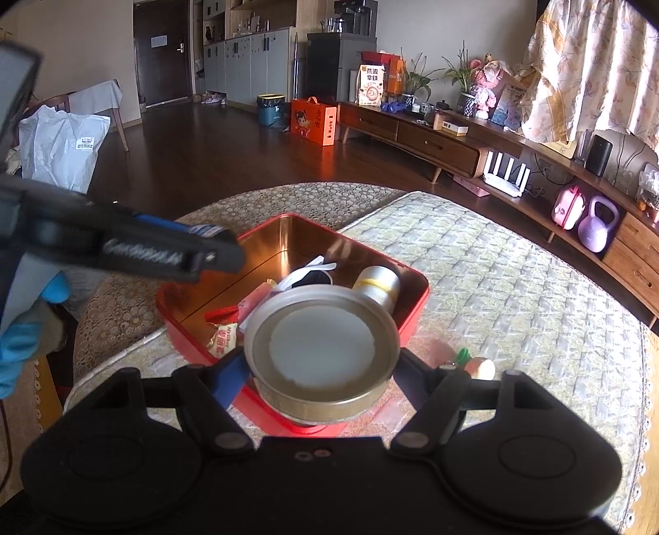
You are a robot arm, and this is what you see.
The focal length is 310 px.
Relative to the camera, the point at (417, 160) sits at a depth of 7 ft.
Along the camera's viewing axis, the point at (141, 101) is 12 ft out.
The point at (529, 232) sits 5 ft from the camera.
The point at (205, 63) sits 12 ft from the camera.
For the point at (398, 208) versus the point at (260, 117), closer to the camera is the point at (398, 208).
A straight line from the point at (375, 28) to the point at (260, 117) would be 4 ft long.
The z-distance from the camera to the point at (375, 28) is 6 ft.
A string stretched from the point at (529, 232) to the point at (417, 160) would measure 3 ft.
